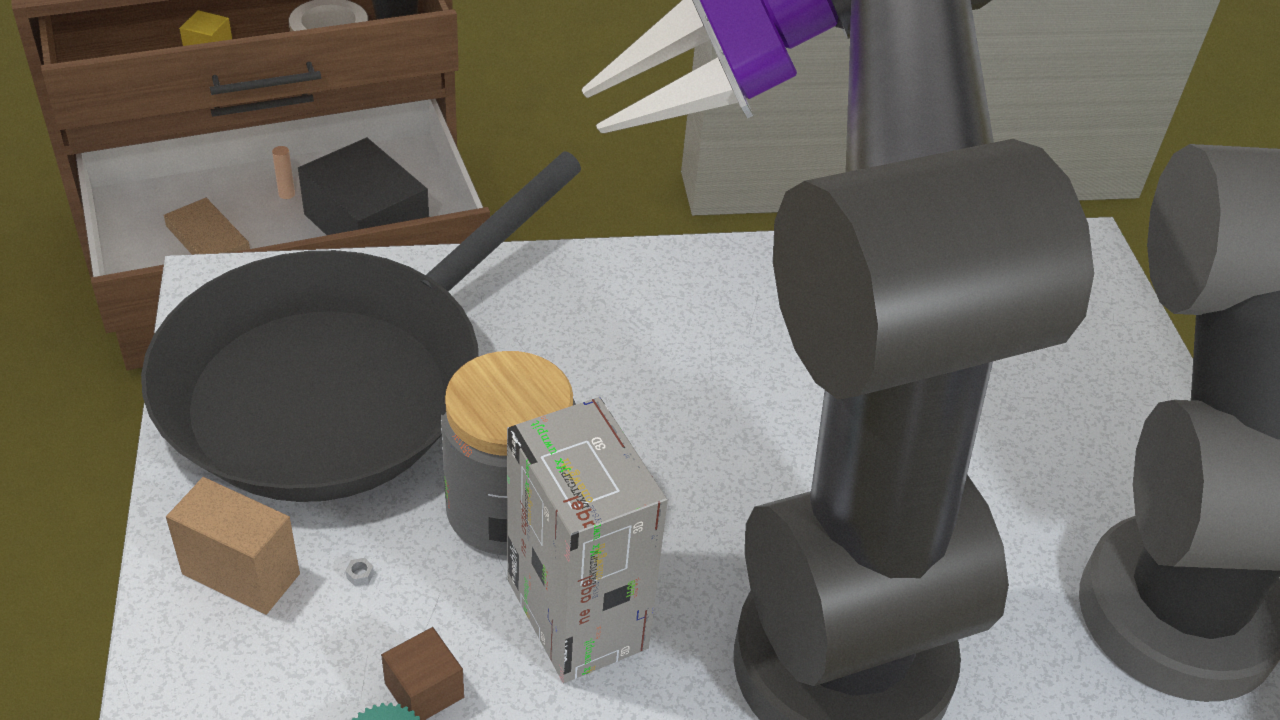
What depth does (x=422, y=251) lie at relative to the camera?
1.179 m

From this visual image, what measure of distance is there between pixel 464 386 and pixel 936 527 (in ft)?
1.047

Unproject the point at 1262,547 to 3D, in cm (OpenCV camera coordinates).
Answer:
(36.6, 11.0, 82.6)

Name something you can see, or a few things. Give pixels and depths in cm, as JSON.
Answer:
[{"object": "nut", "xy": [358, 566], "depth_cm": 94.9}, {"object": "pan", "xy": [321, 362], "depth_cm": 107.7}]

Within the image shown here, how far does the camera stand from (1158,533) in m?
0.871

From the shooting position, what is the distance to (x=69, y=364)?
2215 mm

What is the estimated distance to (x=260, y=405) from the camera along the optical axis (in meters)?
1.043

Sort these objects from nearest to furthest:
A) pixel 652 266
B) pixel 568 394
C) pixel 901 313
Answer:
pixel 901 313 < pixel 568 394 < pixel 652 266

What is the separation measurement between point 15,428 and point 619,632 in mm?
1541

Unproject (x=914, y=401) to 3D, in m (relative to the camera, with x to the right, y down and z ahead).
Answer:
(0.138, 0.021, 0.707)

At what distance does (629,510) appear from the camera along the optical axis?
80.2 centimetres

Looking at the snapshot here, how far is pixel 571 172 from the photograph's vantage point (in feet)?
3.805

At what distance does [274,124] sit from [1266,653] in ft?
5.520

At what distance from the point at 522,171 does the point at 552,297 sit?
1.513 metres

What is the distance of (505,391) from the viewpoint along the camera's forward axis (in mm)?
912

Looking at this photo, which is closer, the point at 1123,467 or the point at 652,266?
the point at 1123,467

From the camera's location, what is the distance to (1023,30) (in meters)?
2.368

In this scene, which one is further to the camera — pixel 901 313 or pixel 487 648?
pixel 487 648
